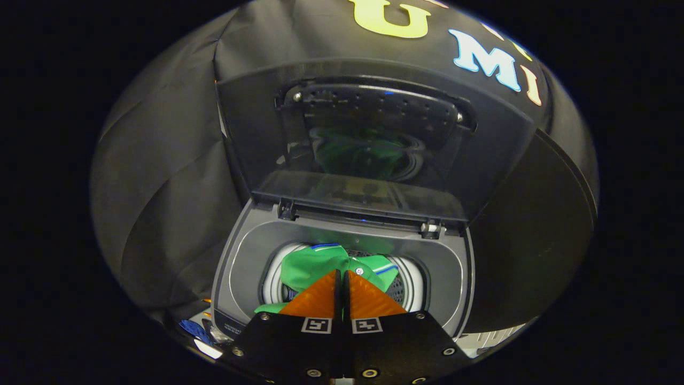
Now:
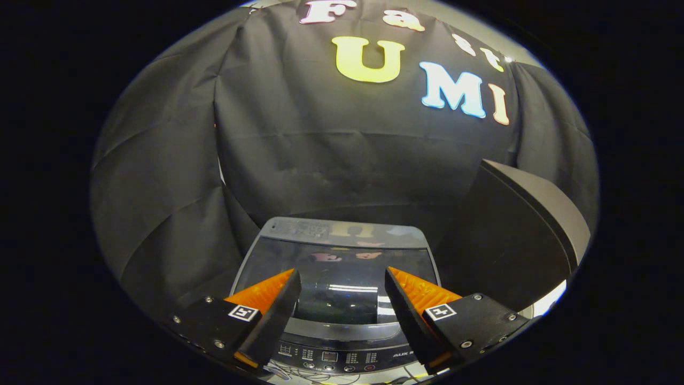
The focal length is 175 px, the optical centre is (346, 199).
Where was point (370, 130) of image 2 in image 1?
[394, 80]
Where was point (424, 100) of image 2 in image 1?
[456, 61]
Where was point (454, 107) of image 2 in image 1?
[489, 74]
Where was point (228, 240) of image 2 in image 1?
[230, 198]
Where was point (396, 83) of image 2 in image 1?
[425, 41]
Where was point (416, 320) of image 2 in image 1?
on the gripper
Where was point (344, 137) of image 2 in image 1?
[365, 85]
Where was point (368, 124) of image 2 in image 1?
[393, 74]
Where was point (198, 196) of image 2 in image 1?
[196, 154]
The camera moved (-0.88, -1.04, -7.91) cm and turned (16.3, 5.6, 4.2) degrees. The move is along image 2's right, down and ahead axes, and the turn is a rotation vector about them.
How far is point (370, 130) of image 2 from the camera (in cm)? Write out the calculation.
In image 1: (394, 80)
Lens distortion: too large to triangulate
Estimated depth ≈ 65.9 cm
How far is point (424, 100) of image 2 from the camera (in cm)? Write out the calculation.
In image 1: (456, 61)
Lens distortion: too large to triangulate
Estimated depth ≈ 59.8 cm
